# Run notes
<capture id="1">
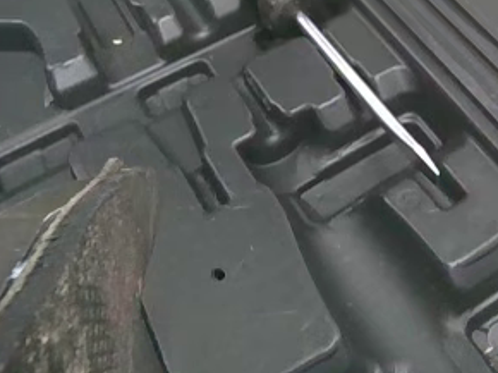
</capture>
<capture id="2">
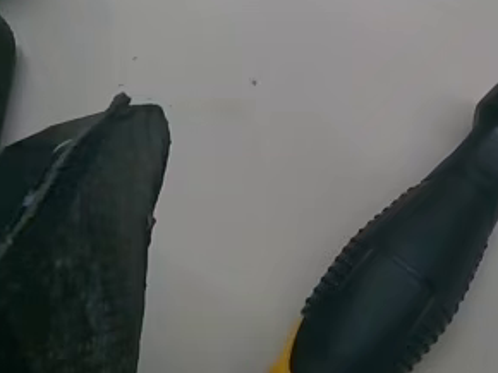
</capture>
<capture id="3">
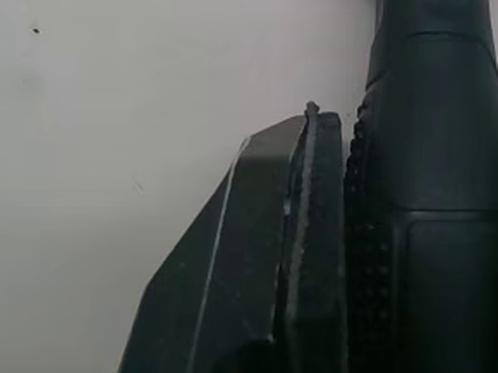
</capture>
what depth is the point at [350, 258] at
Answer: The point at [350, 258] lies at roughly 8.1 cm from the camera.
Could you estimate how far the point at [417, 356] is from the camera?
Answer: In camera coordinates, the point at [417, 356] has a depth of 7.4 cm.
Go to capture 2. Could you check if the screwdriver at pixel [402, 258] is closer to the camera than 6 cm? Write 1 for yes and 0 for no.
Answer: 0
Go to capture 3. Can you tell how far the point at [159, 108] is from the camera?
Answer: The z-distance from the camera to the point at [159, 108] is 10.7 cm.
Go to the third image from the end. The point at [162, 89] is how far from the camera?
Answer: The point at [162, 89] is at a depth of 22.4 cm.
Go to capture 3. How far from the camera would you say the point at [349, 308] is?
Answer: Along the camera's viewing axis, the point at [349, 308] is 8.1 cm out.
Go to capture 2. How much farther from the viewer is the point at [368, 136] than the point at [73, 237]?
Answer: The depth of the point at [368, 136] minus the depth of the point at [73, 237] comes out to 8.5 cm.
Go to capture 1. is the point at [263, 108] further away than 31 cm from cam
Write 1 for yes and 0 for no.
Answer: 0
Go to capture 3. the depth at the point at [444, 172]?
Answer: From the look of it, the point at [444, 172] is 7.6 cm from the camera.
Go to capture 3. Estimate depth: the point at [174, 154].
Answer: In camera coordinates, the point at [174, 154] has a depth of 10.5 cm.
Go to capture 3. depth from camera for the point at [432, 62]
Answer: The camera is separated from the point at [432, 62] by 8.3 cm.
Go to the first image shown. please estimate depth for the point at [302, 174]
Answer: The distance between the lens and the point at [302, 174] is 19.4 cm.
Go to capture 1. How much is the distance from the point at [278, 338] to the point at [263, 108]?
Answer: distance from the point at [278, 338] to the point at [263, 108] is roughly 6.7 cm
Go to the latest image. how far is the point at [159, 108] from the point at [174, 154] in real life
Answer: From the point at [174, 154] to the point at [159, 108] it is 0.8 cm.
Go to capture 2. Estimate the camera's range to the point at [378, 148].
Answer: The point at [378, 148] appears at a camera distance of 15.3 cm.
